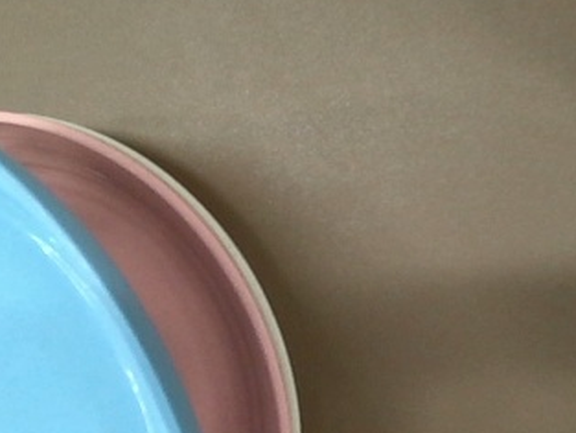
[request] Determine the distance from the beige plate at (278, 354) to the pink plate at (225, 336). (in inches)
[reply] Roughly 0.7 inches
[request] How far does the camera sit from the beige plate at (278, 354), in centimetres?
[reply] Roughly 20.1 centimetres
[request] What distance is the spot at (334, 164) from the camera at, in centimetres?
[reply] Roughly 22.2 centimetres
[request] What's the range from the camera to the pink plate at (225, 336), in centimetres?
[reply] Roughly 20.4 centimetres
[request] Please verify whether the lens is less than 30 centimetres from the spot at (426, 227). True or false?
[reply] True
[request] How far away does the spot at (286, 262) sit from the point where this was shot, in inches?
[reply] Roughly 8.9 inches
